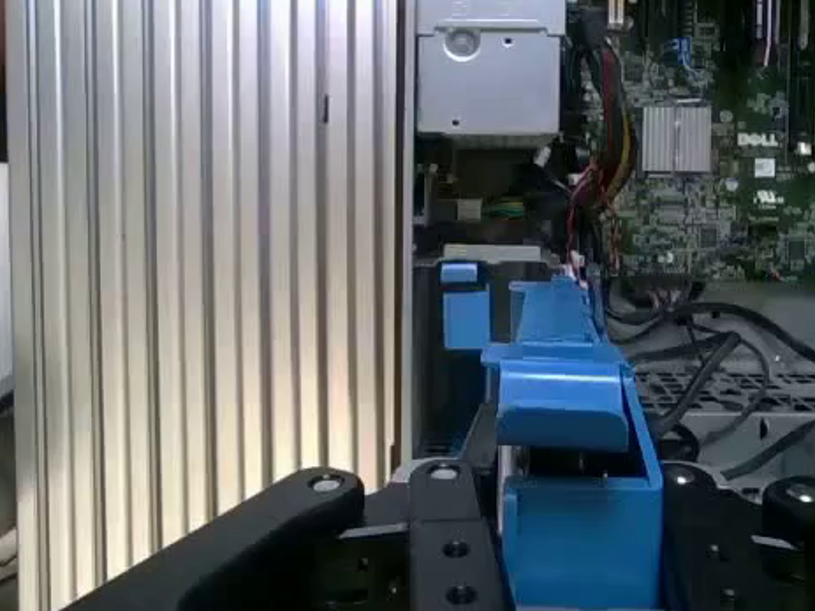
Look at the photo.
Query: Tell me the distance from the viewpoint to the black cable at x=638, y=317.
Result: 45.7 centimeters
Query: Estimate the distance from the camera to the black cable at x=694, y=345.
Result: 46.4 centimeters
